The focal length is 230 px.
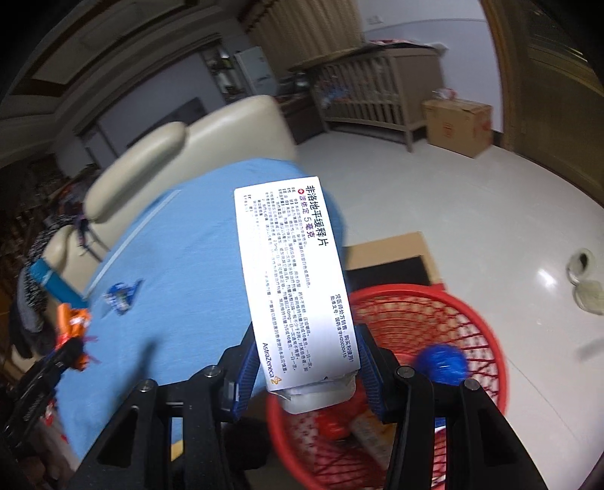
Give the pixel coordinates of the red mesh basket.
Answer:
(479, 324)

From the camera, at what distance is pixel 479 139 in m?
1.173

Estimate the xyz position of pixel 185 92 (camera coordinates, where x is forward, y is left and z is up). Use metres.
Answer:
(3.056, 2.278, 3.298)

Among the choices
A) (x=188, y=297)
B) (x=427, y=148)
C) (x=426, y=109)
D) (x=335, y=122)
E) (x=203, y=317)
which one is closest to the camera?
(x=203, y=317)

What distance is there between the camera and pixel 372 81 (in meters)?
1.325

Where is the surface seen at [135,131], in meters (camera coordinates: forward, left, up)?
(2.950, 3.212, 2.542)

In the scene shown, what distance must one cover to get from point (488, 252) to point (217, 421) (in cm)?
111.6

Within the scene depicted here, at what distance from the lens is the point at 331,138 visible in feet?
7.319

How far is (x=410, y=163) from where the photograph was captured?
4.689ft

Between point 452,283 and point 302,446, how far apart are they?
843 mm

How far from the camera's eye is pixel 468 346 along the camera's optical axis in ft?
0.662

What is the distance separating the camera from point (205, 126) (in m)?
0.689

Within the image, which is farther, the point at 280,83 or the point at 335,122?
the point at 280,83

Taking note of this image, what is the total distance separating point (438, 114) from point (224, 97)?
13.490 feet

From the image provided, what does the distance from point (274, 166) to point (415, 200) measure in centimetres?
97.7

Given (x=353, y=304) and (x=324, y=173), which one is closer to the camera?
(x=353, y=304)

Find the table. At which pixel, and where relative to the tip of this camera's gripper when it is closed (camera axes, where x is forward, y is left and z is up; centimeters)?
(181, 271), offset (20.6, 19.9, 2.7)

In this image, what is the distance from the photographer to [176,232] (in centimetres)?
45.4

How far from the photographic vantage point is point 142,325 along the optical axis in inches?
11.24

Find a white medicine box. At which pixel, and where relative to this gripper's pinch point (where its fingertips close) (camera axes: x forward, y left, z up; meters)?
(293, 279), offset (-0.027, 0.006, 0.031)
